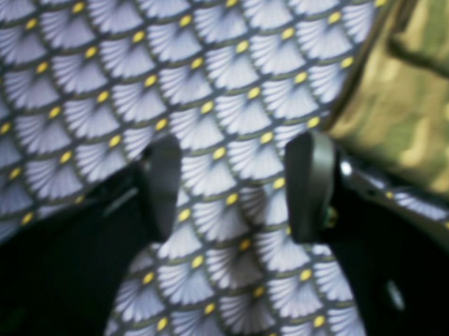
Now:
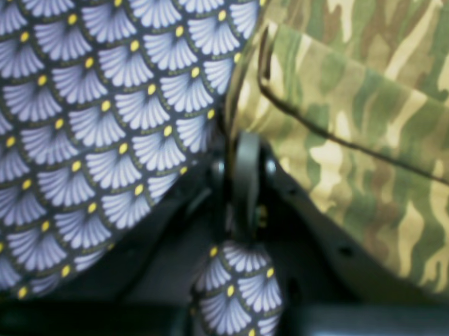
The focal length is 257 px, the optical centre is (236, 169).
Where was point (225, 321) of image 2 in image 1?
out of view
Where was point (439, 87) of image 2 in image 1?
out of view
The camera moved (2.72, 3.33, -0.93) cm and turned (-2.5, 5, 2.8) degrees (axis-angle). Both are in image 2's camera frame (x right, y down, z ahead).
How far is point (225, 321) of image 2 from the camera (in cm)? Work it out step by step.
Match in image 1: out of view, so can't triangulate
Depth ≈ 15.4 cm
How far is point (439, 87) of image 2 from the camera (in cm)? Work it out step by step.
Match in image 1: out of view, so can't triangulate
Depth ≈ 16.2 cm
